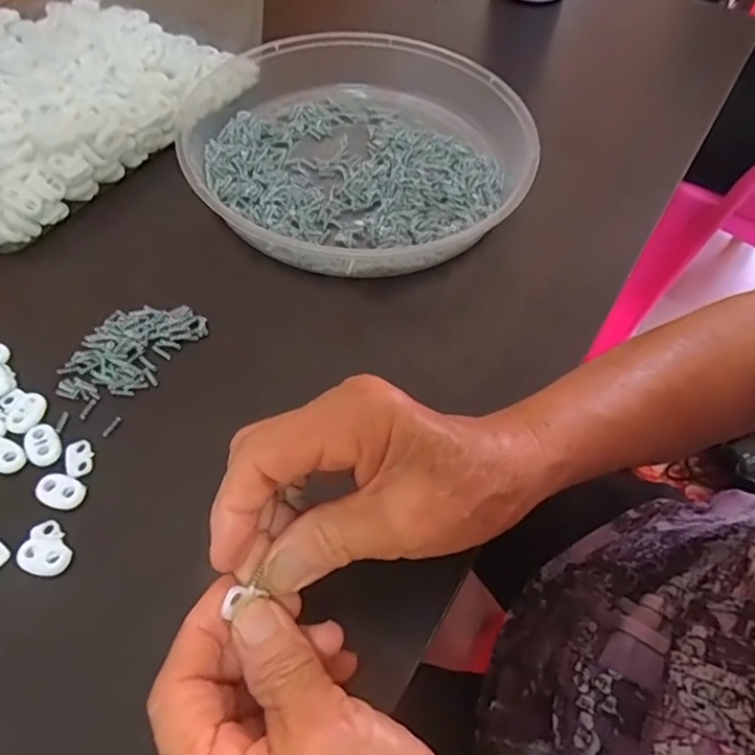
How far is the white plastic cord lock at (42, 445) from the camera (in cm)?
29.3
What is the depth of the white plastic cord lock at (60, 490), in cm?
28.3
